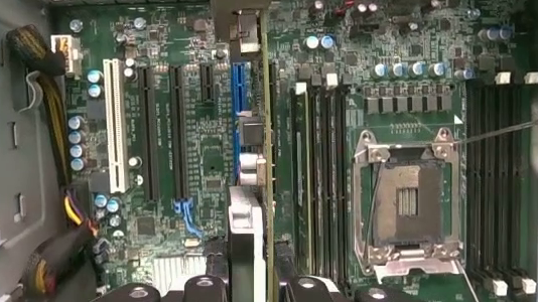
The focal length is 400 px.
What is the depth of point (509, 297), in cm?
28.3
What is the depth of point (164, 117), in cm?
26.7
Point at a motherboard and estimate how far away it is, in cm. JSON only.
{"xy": [380, 83], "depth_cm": 27.2}
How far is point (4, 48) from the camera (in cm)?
20.1
